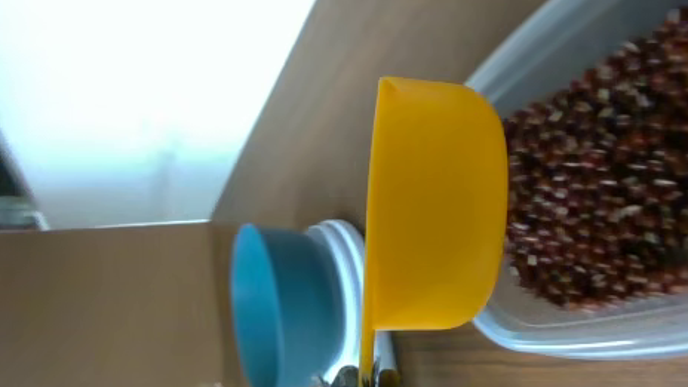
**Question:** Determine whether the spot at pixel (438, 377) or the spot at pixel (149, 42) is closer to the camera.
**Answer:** the spot at pixel (438, 377)

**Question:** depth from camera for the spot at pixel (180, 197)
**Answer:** 1105mm

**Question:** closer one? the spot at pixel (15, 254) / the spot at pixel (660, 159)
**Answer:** the spot at pixel (660, 159)

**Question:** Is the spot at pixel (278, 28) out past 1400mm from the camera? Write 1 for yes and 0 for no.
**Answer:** 0

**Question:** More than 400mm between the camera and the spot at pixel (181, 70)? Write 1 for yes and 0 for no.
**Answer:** 1

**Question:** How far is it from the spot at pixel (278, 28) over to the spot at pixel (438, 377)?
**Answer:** 454mm

